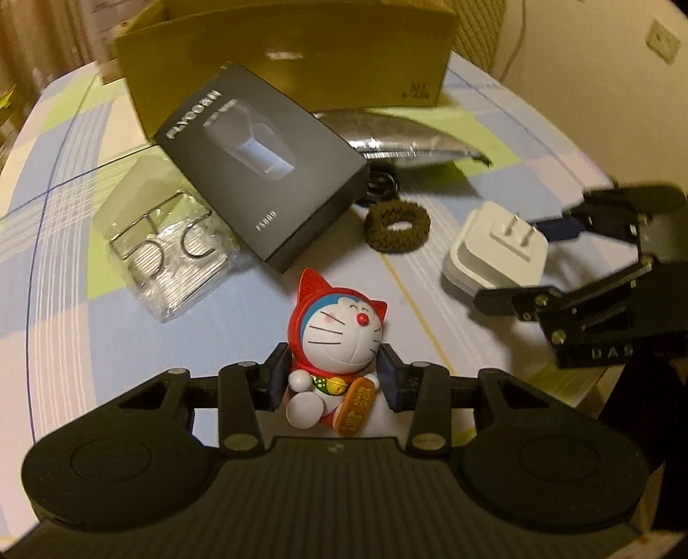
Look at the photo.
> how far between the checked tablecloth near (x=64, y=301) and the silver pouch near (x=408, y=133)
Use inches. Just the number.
11.7
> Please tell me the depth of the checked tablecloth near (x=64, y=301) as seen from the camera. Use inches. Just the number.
7.2
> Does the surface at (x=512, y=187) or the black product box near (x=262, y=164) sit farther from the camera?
surface at (x=512, y=187)
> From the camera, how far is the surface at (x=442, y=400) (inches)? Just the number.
3.0
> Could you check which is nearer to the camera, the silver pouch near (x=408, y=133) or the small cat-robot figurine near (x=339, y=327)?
small cat-robot figurine
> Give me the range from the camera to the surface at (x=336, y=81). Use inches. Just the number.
11.2
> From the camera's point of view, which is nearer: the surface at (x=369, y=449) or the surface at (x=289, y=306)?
surface at (x=369, y=449)
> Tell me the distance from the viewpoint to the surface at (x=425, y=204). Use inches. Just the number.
10.0
